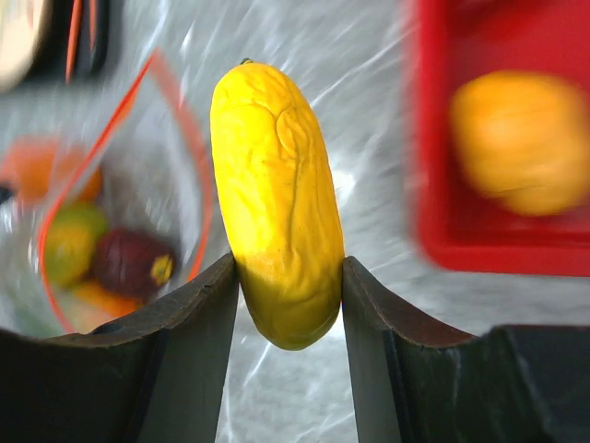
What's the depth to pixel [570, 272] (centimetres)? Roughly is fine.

17 cm

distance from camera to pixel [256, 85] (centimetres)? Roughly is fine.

14 cm

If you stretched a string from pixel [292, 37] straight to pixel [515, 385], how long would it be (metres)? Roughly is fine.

0.32 m

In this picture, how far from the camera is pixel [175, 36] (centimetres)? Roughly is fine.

35 cm

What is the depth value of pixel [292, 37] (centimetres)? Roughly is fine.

31 cm

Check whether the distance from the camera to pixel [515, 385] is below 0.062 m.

yes

